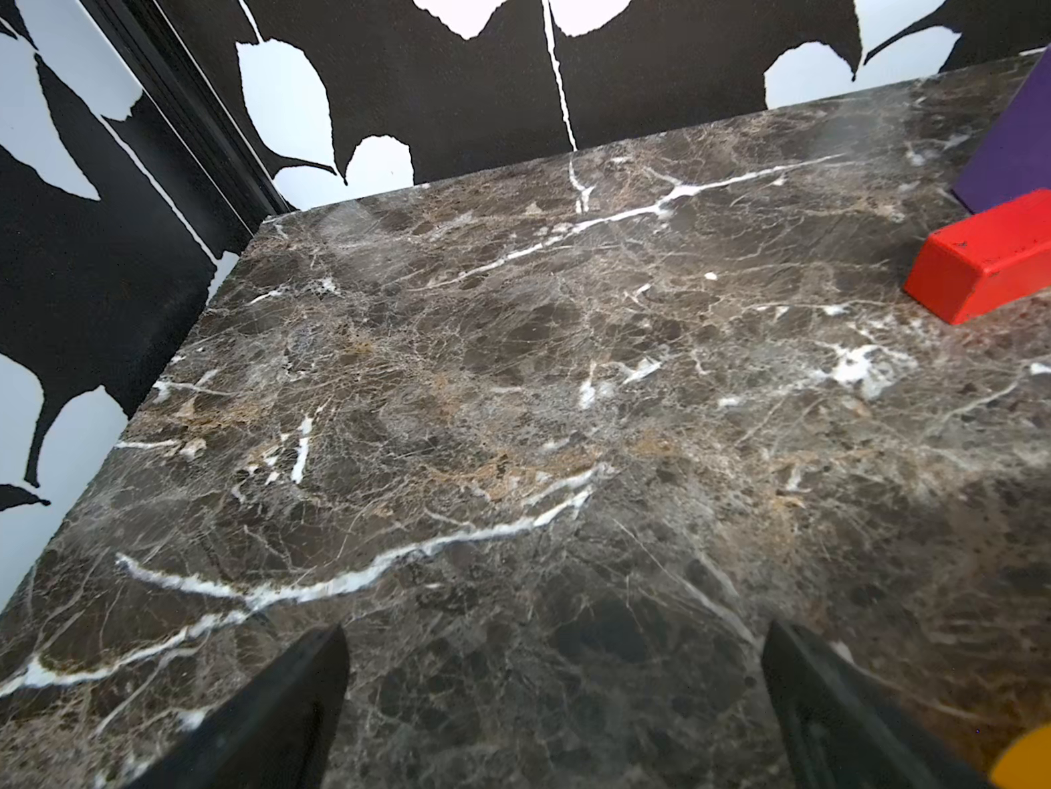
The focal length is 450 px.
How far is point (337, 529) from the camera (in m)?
0.20
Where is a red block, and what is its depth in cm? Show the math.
Location: (1007, 252)
Opposite edges: (989, 209), (1025, 296)
Apparent size = sqrt((1025 - 989)^2 + (296 - 209)^2) = 94 px
True size: about 3.8 cm
Distance = focal length * true size / apparent size = 450 * 3.8 / 94 = 18.2 cm
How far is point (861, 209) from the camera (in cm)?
25.4
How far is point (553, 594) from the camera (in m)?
0.16
